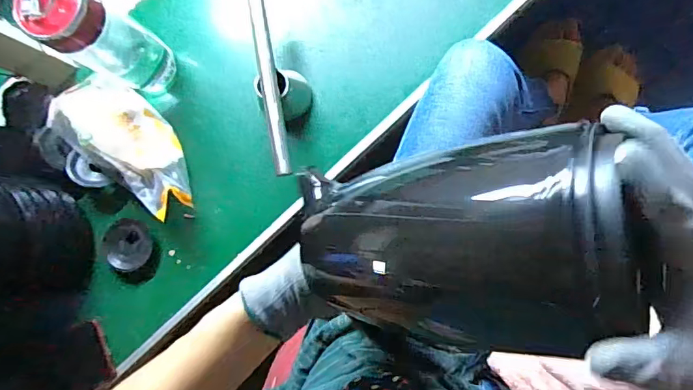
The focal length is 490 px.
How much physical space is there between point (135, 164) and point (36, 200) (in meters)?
0.125

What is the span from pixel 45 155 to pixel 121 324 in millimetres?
216

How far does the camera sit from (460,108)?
469mm

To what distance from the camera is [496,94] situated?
0.476 metres

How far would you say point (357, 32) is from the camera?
0.596 m

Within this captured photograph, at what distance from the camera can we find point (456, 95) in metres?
0.473

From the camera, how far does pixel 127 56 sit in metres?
0.571

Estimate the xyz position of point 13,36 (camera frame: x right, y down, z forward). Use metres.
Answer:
(-0.362, -0.174, 0.574)

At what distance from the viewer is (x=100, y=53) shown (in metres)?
0.539

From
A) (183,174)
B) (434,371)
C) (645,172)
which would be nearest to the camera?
(645,172)

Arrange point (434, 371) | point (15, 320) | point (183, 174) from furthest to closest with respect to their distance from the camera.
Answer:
point (15, 320), point (183, 174), point (434, 371)

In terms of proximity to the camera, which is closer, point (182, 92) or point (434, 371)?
point (434, 371)

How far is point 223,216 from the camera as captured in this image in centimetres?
62.1

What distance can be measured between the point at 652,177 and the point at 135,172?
51.0 cm

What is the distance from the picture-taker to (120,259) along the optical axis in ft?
1.985

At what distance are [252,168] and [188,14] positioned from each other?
0.207m

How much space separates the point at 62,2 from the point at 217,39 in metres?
0.191

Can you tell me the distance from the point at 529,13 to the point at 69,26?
2.180ft

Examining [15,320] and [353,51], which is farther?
[15,320]

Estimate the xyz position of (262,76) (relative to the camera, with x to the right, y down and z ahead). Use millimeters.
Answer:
(-89, -128, 542)

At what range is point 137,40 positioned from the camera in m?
0.567

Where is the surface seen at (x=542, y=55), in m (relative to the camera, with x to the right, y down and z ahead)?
(0.339, -0.242, 0.822)

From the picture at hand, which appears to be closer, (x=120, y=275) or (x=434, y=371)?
(x=434, y=371)
